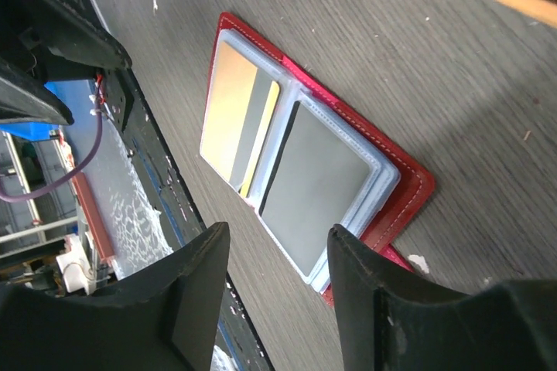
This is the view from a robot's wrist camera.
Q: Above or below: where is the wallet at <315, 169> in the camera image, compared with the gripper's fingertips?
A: Above.
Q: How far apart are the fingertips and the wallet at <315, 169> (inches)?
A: 1.5 in.
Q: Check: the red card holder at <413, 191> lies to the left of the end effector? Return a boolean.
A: False
